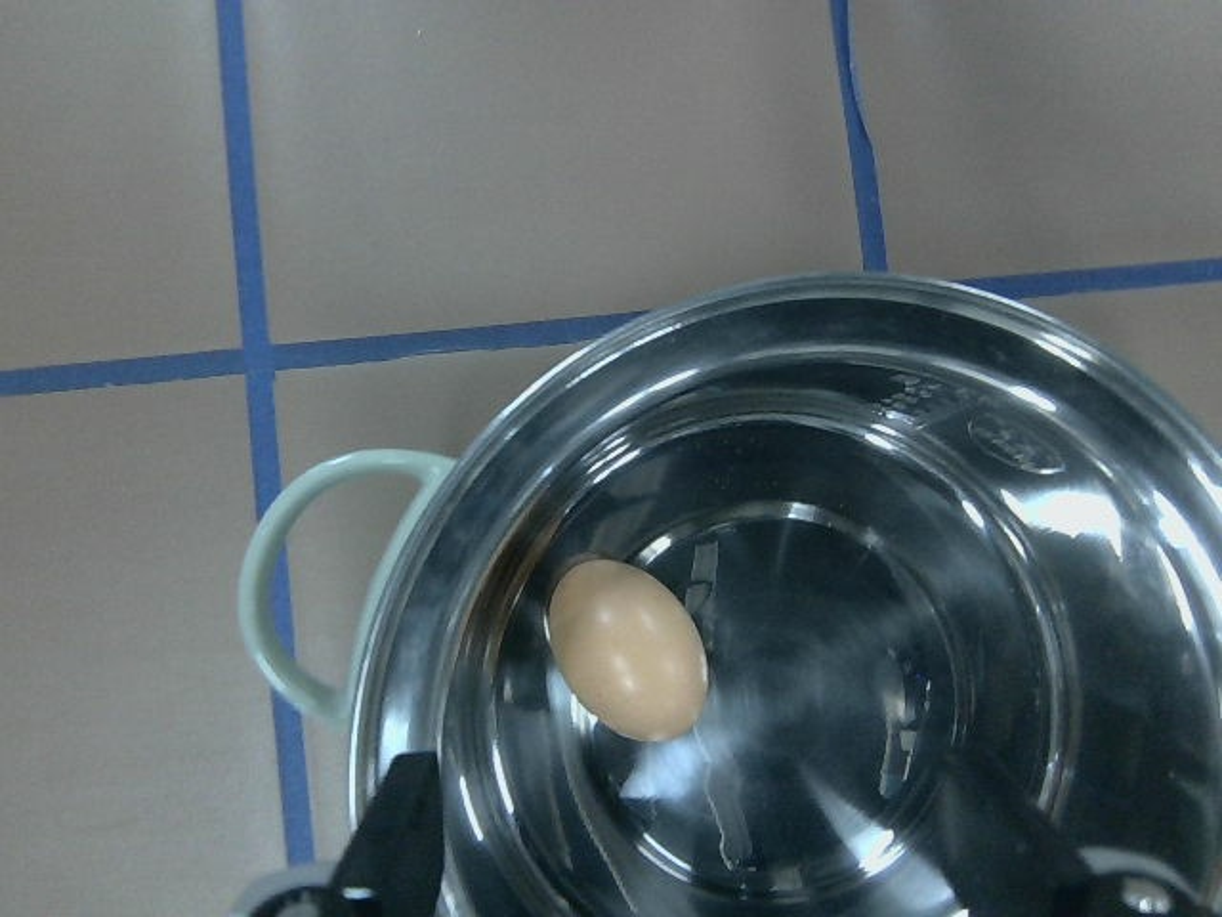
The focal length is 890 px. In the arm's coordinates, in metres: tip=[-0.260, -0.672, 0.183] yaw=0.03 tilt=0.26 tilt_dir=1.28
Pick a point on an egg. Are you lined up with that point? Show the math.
Egg: at (625, 639)
Where the gripper would land: (630, 696)
Error right in the picture ≈ -0.001 m
Error up in the picture ≈ 0.017 m
Picture right, in the arm's axes = (cos(yaw), sin(yaw)) = (cos(0.03), sin(0.03)) = (1.000, 0.030)
Picture up, in the arm's axes = (-sin(yaw), cos(yaw)) = (-0.030, 1.000)
Move = error right * picture right + error up * picture up = -0.001 * (1.000, 0.030) + 0.017 * (-0.030, 1.000) = (-0.002, 0.017) m
Target = tip + move = (-0.260, -0.672) + (-0.002, 0.017) = (-0.262, -0.655) m
Distance to move = sqrt((-0.002)^2 + 0.017^2) = 0.017 m
Lined up (within 0.02 m)? 0.017 < 0.02, so yes
